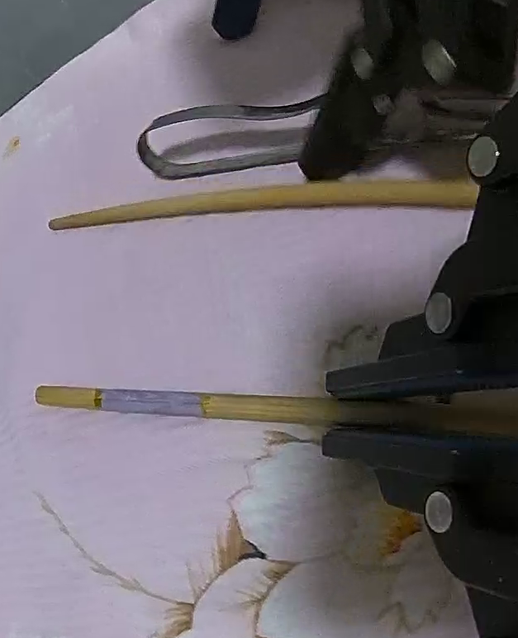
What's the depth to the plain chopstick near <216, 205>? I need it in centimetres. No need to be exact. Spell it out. Sixteen centimetres.
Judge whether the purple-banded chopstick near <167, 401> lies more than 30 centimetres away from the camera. No.
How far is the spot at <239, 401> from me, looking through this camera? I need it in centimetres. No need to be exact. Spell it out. Fourteen centimetres.
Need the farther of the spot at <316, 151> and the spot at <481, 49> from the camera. The spot at <316, 151>.
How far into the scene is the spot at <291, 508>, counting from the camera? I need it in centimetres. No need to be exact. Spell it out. Twelve centimetres.
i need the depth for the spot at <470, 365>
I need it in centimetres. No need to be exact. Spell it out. Eight centimetres.
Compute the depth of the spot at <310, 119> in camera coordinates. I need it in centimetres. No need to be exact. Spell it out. Seventeen centimetres.
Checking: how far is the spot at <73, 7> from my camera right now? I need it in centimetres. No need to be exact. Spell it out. Fifty-two centimetres.
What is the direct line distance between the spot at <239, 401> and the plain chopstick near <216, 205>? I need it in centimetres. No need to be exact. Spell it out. Seven centimetres.
